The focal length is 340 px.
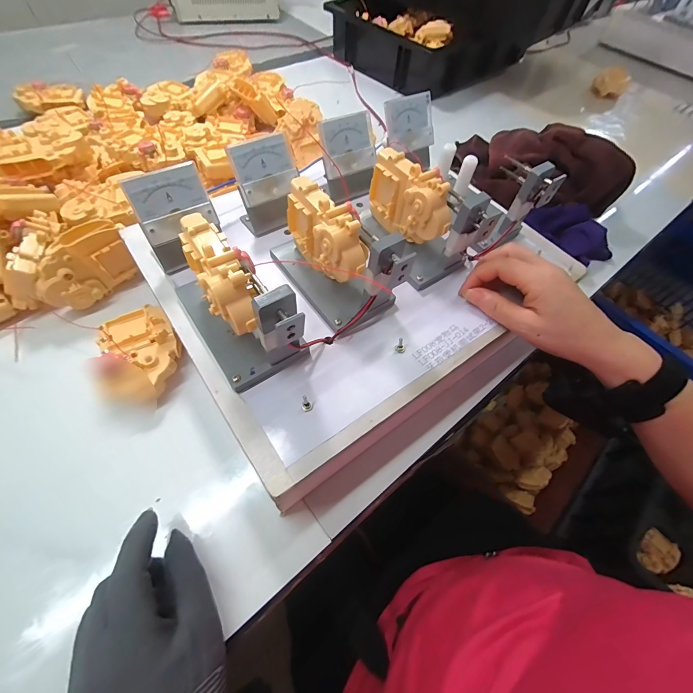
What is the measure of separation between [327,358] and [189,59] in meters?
0.901

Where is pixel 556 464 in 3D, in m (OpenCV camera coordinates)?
(0.589, 0.331, 0.941)

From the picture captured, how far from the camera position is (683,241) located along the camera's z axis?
4.101ft

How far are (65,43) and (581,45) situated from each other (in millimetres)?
1342

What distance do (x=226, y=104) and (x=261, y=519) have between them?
2.075 feet

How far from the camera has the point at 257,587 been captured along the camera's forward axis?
10.15 inches

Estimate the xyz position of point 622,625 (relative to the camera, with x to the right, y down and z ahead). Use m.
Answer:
(0.157, 0.160, 0.192)

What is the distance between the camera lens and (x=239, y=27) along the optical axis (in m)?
0.855

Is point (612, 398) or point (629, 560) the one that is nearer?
point (612, 398)

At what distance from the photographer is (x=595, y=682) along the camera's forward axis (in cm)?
17.6

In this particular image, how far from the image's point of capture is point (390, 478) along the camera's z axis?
1.055ft

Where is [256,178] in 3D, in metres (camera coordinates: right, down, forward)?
(-0.089, -0.167, 0.334)

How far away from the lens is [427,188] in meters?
0.298

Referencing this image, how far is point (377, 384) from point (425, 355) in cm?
5.4

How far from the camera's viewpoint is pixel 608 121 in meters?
0.785

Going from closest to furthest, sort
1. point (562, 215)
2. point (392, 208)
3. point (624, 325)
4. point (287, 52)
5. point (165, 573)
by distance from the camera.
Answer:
point (165, 573), point (392, 208), point (562, 215), point (287, 52), point (624, 325)

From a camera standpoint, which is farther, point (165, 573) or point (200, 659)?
point (165, 573)

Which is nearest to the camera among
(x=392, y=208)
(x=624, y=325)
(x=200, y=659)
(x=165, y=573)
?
(x=200, y=659)

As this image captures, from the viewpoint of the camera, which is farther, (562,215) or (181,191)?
(562,215)

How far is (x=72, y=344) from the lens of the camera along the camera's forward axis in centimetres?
35.2

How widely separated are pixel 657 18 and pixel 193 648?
60.12 inches

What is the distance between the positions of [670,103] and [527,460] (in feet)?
2.996

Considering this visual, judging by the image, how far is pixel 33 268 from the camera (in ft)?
1.063
